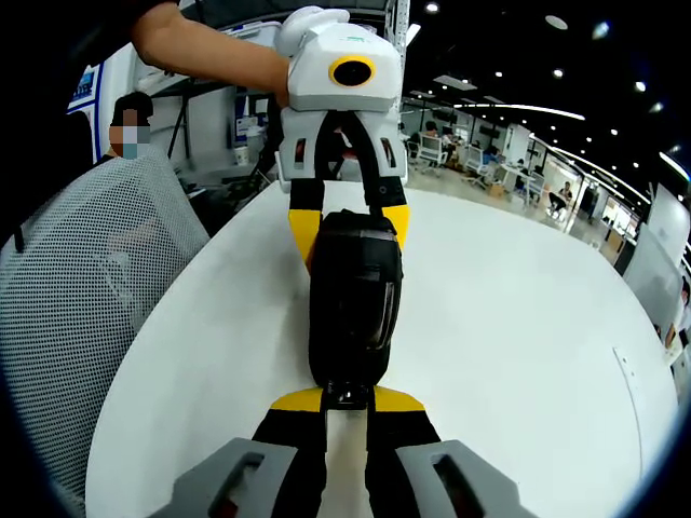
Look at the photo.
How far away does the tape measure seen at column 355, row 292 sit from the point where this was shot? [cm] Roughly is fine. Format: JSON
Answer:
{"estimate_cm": 11}
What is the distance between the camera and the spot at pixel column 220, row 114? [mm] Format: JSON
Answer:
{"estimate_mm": 1730}
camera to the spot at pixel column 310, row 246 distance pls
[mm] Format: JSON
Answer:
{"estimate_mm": 145}
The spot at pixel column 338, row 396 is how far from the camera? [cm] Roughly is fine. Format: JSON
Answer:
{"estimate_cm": 12}
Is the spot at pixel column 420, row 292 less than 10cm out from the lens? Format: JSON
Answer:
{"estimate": false}
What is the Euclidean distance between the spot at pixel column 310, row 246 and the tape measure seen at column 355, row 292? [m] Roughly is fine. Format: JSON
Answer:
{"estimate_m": 0.05}
